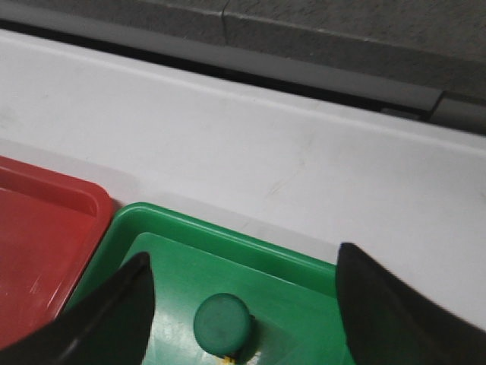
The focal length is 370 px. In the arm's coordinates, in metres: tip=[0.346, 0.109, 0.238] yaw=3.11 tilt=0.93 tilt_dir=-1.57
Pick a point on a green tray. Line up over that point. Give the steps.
Green tray: pixel (201, 258)
Spot straight below the gripper: (264, 363)
Error right in the picture ≈ -0.054 m
Error up in the picture ≈ 0.086 m
Picture right, in the arm's axes = (cos(yaw), sin(yaw)) = (cos(3.11), sin(3.11)) = (-1.000, 0.032)
Picture up, in the arm's axes = (-sin(yaw), cos(yaw)) = (-0.032, -1.000)
Move = error right * picture right + error up * picture up = -0.054 * (-1.000, 0.032) + 0.086 * (-0.032, -1.000) = (0.051, -0.088) m
New position = tip + move = (0.346, 0.109) + (0.051, -0.088) = (0.397, 0.021) m
Distance to move = sqrt(0.051^2 + (-0.088)^2) = 0.102 m
Lined up already (within 0.02 m)? 0.102 >= 0.02, so no
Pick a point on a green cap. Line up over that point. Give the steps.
Green cap: pixel (223, 318)
Spot straight below the gripper: (264, 363)
Error right in the picture ≈ -0.025 m
Error up in the picture ≈ 0.018 m
Picture right, in the arm's axes = (cos(yaw), sin(yaw)) = (cos(3.11), sin(3.11)) = (-1.000, 0.032)
Picture up, in the arm's axes = (-sin(yaw), cos(yaw)) = (-0.032, -1.000)
Move = error right * picture right + error up * picture up = -0.025 * (-1.000, 0.032) + 0.018 * (-0.032, -1.000) = (0.024, -0.019) m
New position = tip + move = (0.346, 0.109) + (0.024, -0.019) = (0.370, 0.090) m
Distance to move = sqrt(0.024^2 + (-0.019)^2) = 0.031 m
Lined up already (within 0.02 m)? 0.031 >= 0.02, so no
